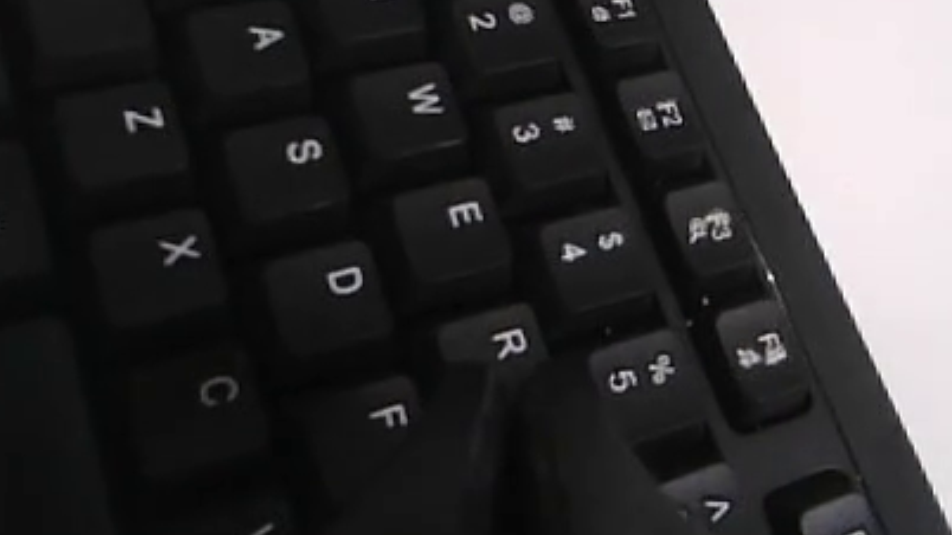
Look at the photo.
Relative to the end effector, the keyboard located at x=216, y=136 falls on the left.
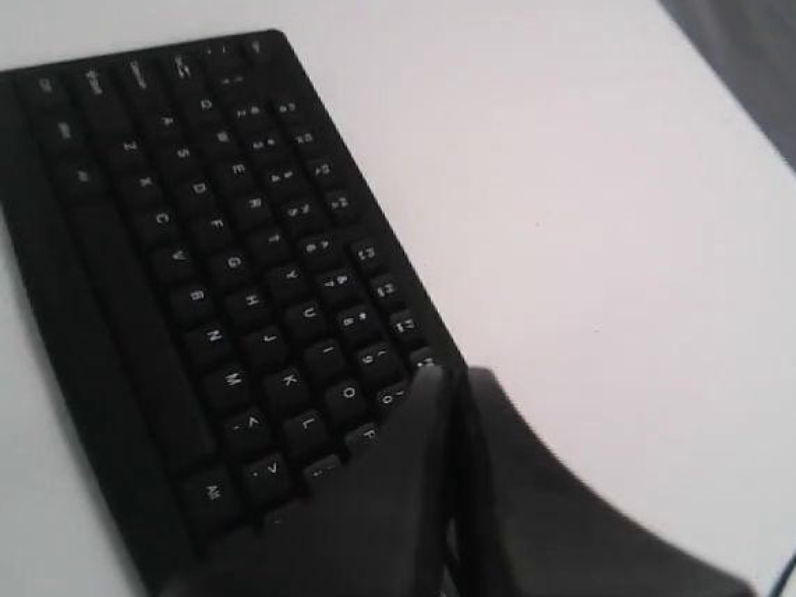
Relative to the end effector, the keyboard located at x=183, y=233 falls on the left.
